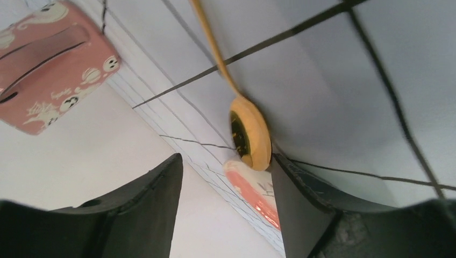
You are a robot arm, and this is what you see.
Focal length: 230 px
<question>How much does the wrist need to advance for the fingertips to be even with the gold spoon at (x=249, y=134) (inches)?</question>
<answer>0.3</answer>
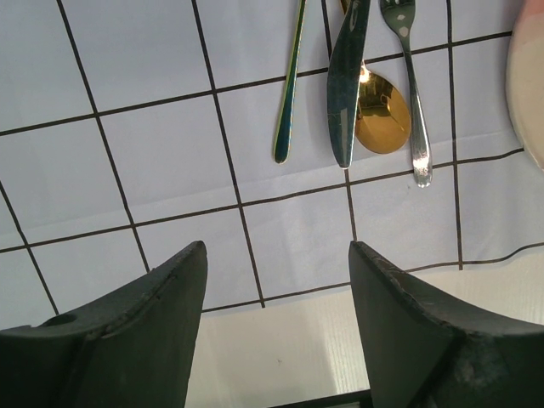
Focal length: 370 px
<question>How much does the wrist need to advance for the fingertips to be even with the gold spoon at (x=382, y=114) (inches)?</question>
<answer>4.7</answer>
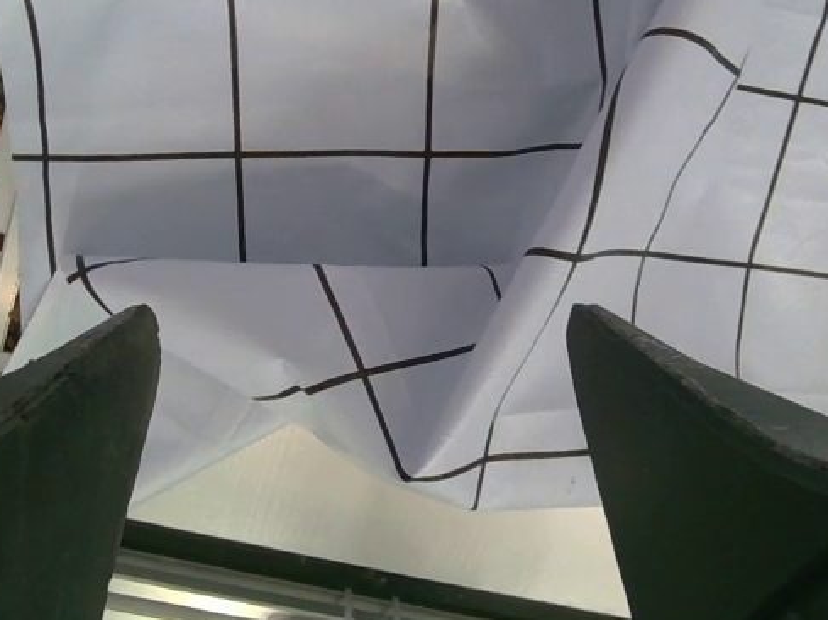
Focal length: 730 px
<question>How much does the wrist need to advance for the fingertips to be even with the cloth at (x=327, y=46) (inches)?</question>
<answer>6.8</answer>
